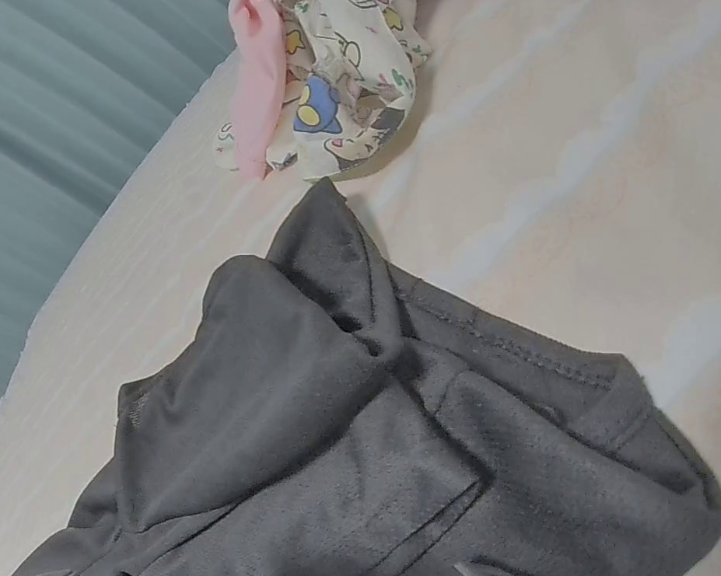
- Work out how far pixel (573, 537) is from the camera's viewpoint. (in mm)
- 78 mm
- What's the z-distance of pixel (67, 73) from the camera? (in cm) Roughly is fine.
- 115 cm
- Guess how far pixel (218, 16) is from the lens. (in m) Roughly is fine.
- 1.29 m
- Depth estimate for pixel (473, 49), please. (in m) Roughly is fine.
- 0.24 m
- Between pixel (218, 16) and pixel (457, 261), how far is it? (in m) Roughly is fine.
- 1.57 m
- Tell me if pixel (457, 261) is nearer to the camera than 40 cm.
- yes
